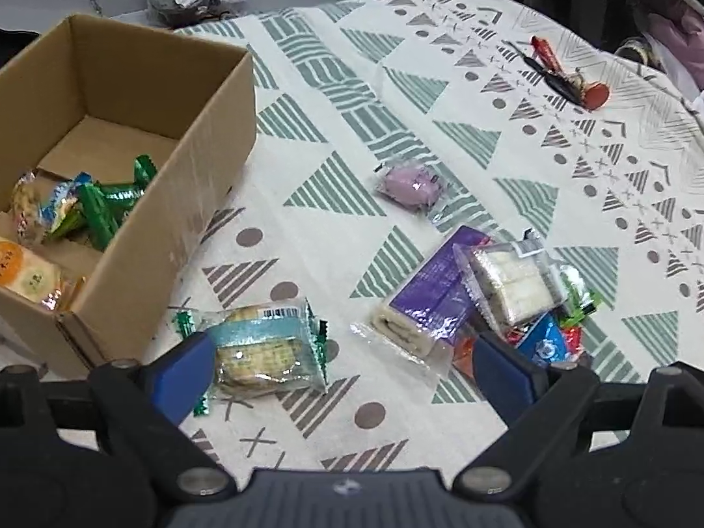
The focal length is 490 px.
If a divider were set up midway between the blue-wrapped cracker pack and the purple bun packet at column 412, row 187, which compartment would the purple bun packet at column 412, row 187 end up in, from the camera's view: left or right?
right
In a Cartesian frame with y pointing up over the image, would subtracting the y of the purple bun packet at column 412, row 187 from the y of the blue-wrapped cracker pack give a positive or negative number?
negative
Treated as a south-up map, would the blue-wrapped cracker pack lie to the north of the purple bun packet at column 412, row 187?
yes
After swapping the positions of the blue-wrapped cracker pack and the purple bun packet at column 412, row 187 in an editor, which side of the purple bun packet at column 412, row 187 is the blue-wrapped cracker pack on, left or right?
right
